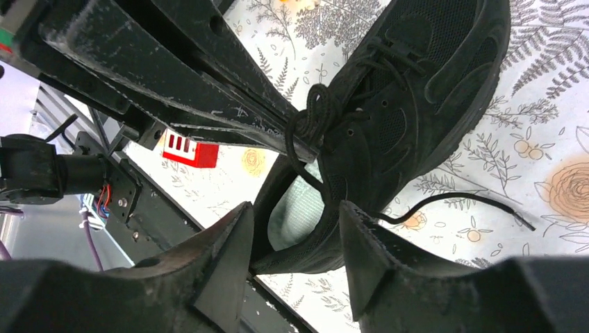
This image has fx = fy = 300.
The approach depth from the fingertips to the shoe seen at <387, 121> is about 6.8 cm.
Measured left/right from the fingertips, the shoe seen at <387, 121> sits 6.0 cm right.
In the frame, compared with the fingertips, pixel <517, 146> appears higher.
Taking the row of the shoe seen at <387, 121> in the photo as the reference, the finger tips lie below it.
